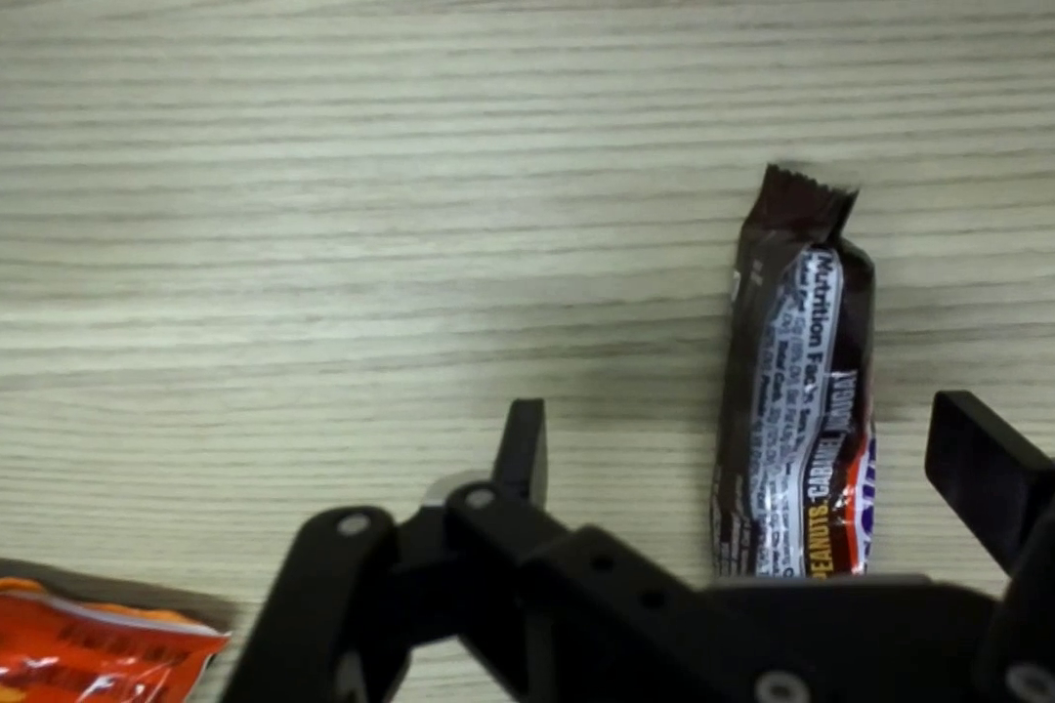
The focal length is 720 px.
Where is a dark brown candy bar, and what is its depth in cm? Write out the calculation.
Pixel: (803, 371)
Edge pixels: (724, 370), (870, 375)
Apparent span = sqrt((870 - 724)**2 + (375 - 370)**2) = 146 px
Physical span ~ 3.2 cm
Distance = focal length * physical span / apparent span = 720 * 3.2 / 146 = 15.8 cm
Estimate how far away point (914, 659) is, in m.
0.085
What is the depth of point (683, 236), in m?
0.171
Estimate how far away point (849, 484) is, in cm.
16.2
